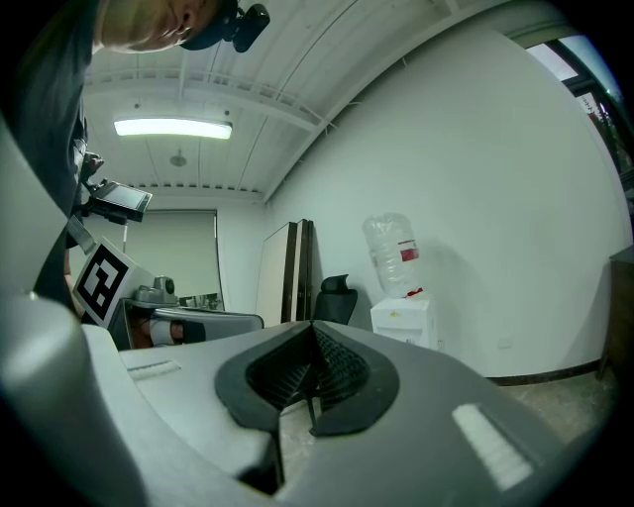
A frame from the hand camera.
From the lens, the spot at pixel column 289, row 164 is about 78 inches away.
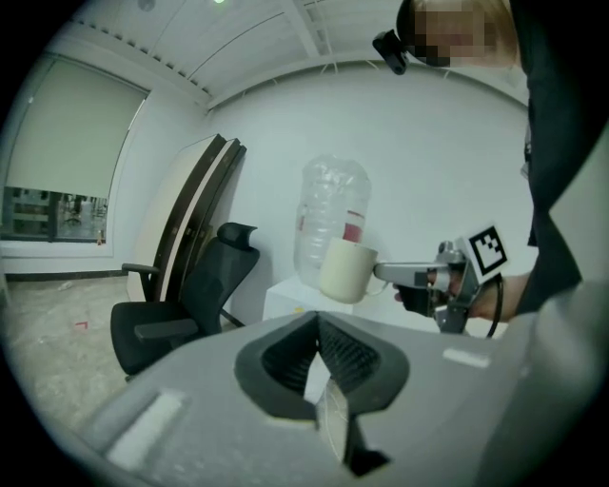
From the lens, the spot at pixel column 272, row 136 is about 42 inches away.
